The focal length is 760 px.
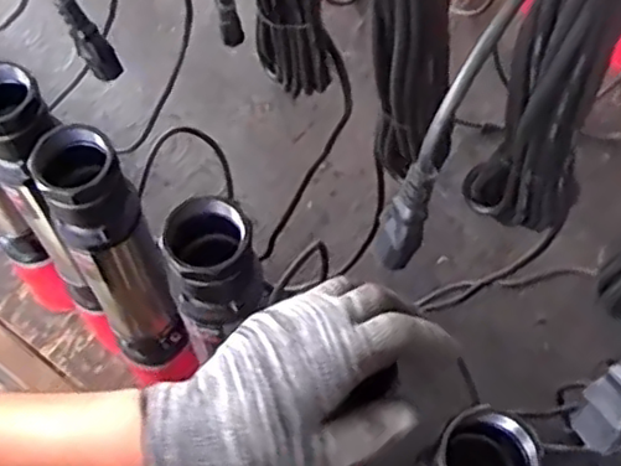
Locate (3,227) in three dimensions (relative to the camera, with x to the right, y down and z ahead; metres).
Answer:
(-0.303, -0.005, 0.735)

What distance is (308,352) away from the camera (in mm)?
379

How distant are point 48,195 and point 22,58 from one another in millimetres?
703

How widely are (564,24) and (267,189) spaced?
618 millimetres

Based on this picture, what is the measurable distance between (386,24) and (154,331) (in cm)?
37.2

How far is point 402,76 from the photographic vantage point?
472 millimetres

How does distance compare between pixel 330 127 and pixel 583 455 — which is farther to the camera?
pixel 330 127

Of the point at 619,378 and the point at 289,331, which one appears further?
the point at 289,331

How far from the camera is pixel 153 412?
0.391m

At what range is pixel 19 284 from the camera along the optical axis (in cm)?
92.7

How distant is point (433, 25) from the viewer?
448 millimetres

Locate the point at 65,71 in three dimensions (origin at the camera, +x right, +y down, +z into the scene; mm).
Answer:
(-345, -227, 1050)

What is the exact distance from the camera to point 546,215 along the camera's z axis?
0.557 meters

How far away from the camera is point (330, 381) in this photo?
37.6cm

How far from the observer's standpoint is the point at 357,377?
1.260 ft

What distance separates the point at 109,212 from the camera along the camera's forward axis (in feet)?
1.676

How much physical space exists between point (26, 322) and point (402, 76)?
2.001ft

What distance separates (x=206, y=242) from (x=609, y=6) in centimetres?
27.8

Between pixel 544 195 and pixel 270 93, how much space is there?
59.1 cm

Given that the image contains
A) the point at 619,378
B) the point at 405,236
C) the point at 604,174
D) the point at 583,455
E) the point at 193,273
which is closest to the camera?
the point at 619,378

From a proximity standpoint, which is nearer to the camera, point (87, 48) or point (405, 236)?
point (405, 236)

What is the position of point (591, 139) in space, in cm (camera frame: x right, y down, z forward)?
(37.6, -12.5, 103.0)

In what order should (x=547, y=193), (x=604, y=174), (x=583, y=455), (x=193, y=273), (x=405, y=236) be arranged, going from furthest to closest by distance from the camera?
(x=604, y=174) > (x=583, y=455) > (x=547, y=193) > (x=193, y=273) > (x=405, y=236)
